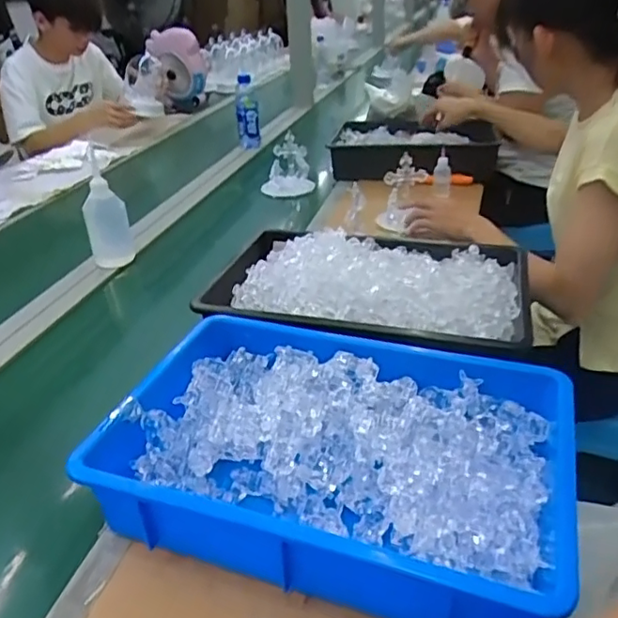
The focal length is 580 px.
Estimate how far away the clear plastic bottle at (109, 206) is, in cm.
108.6
